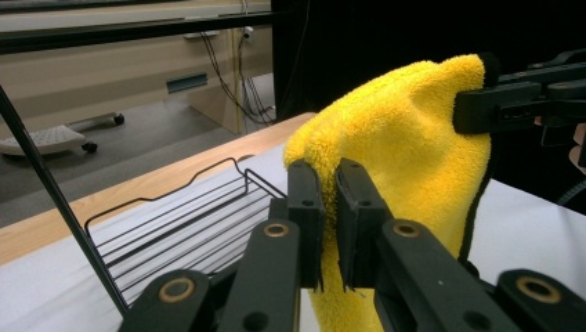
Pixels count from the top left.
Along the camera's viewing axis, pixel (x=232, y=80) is 161.3 cm out.
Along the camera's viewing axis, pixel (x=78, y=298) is 29.5 cm out.
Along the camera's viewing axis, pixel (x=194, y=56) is 143.5 cm out.
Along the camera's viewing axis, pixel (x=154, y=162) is 154.8 cm out.
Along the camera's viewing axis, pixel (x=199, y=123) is 191.2 cm out.
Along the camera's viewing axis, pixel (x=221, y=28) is 112.7 cm out.
